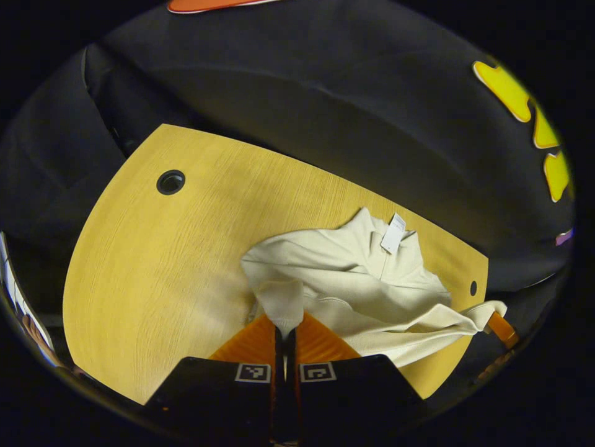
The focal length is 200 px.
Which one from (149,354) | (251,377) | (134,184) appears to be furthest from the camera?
(134,184)

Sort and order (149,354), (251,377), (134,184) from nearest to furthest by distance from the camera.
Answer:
(251,377), (149,354), (134,184)

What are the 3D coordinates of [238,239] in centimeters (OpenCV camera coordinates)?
(-9.0, 2.8, 29.6)

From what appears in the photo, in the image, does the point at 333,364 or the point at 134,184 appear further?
the point at 134,184

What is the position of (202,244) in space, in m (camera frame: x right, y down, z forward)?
(-0.146, 0.036, 0.281)

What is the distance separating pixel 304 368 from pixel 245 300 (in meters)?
0.23

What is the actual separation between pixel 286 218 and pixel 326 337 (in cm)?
24.0

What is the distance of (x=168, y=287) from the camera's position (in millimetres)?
242

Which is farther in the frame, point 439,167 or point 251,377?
point 439,167

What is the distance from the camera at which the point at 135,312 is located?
20.6cm

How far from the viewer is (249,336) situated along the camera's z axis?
0.09m

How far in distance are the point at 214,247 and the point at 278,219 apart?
0.373 feet

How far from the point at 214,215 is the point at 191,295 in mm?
148

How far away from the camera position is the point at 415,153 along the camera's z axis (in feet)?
0.79

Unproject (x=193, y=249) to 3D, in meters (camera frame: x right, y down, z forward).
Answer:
(-0.161, 0.046, 0.274)

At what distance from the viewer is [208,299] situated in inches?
9.97

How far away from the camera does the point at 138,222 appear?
0.862 ft

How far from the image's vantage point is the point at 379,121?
23.4 centimetres

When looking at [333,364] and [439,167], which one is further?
[439,167]

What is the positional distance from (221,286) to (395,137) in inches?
14.14

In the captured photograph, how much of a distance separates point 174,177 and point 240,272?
0.23 meters

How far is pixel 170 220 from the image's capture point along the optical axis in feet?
0.92

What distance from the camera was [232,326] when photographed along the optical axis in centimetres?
24.6
